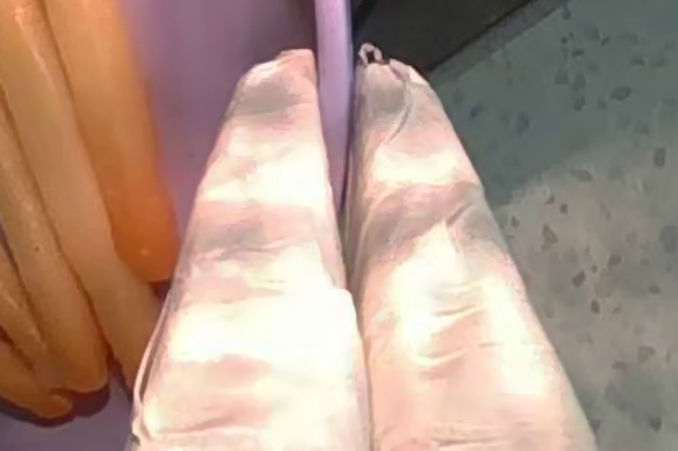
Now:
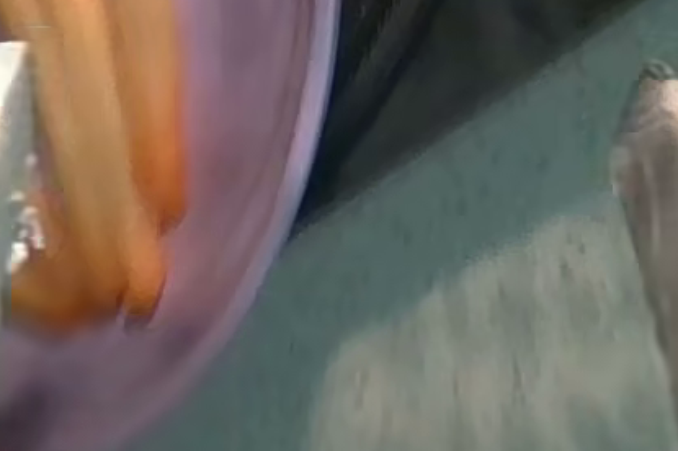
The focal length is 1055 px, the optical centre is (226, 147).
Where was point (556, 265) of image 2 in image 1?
[537, 228]
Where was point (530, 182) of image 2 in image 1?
[511, 135]
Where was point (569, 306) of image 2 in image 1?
[553, 270]
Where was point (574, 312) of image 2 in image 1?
[558, 277]
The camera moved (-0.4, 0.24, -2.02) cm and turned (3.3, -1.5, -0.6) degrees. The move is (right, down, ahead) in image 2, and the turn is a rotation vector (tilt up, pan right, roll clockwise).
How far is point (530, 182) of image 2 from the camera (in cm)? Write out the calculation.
In image 1: (511, 135)
Lens distortion: small
Corrected for the turn = (511, 135) rotated by (-3.3, 1.5, 0.6) degrees = (541, 199)
Parallax in y = 199 - 182 = 17 px
Pixels from centre = 199 - 147 = 52 px
Depth = (focal length * move down - pixels from centre * move ahead) / parallax = (1055 * 0.24 - 52 * (-2.02)) / 17 = (253.2 - (-105.04)) / 17 = 358.24 / 17 = 21.1 cm
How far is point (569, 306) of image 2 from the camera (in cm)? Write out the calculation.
In image 1: (553, 270)
Lens distortion: small
Corrected for the turn = (553, 270) rotated by (-3.3, 1.5, 0.6) degrees = (585, 337)
Parallax in y = 337 - 306 = 31 px
Pixels from centre = 337 - 147 = 190 px
Depth = (focal length * move down - pixels from centre * move ahead) / parallax = (1055 * 0.24 - 190 * (-2.02)) / 31 = (253.2 - (-383.8)) / 31 = 637 / 31 = 20.5 cm
